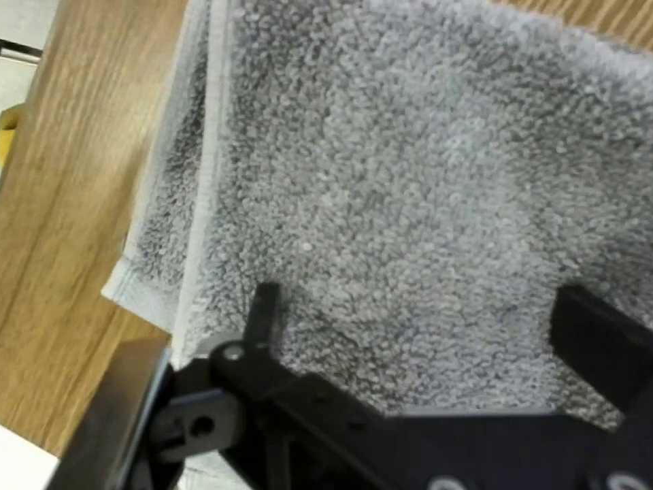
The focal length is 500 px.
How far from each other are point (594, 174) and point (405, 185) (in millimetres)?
56

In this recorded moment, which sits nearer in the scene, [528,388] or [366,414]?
[366,414]

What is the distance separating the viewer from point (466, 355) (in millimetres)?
165

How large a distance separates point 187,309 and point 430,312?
0.081 meters

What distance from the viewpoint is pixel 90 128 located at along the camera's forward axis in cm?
17.6

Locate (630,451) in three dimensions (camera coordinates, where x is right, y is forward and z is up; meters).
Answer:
(0.046, 0.074, -0.031)

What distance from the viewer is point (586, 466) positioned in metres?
0.073

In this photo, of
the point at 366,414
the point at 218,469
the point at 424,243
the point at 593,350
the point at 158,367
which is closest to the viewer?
the point at 366,414

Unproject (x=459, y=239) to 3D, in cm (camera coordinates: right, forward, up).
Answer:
(4.2, 15.6, 0.2)

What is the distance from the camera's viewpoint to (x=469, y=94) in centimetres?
14.8

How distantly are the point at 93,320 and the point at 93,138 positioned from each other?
68mm

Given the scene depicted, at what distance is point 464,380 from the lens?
0.546 ft

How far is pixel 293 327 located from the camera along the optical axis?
166mm

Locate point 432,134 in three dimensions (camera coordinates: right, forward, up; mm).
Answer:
(32, 151, 34)

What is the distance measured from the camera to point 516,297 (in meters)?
0.158

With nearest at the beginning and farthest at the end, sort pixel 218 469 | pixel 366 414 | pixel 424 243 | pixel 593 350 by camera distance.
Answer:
pixel 366 414 < pixel 593 350 < pixel 424 243 < pixel 218 469

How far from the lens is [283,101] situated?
0.505 ft

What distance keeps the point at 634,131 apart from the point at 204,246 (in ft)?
0.440

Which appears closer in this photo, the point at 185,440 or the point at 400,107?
the point at 185,440

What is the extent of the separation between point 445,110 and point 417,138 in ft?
0.038

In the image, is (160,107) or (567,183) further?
(160,107)

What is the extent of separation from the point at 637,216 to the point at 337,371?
0.344 ft

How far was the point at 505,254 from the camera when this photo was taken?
0.155m
